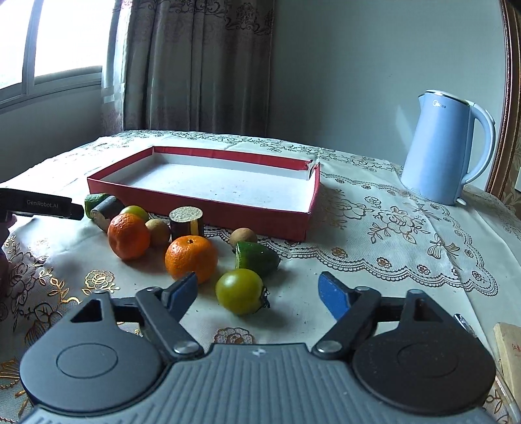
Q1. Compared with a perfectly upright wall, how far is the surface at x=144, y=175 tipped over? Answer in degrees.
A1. 89

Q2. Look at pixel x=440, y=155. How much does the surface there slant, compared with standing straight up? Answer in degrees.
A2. 8

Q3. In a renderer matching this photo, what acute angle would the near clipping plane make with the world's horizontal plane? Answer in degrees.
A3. 61

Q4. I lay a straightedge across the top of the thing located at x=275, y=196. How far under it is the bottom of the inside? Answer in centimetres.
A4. 3.2

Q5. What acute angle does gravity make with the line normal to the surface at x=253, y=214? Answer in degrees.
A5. 86

